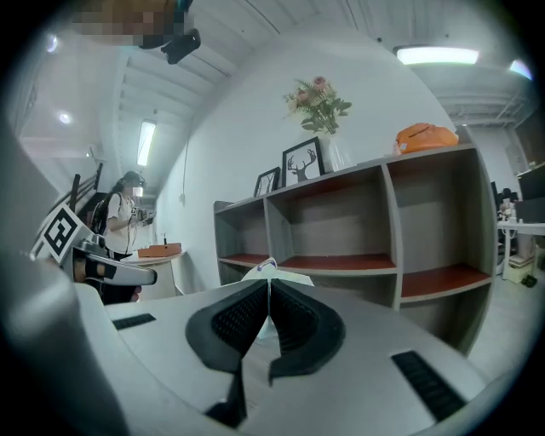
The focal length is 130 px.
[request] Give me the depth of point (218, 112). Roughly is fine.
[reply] 39 inches.
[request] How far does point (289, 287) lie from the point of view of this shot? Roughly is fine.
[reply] 3 inches.
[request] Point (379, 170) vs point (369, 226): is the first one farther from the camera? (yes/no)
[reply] No.
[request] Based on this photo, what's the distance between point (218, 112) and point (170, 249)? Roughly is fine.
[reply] 51 inches.
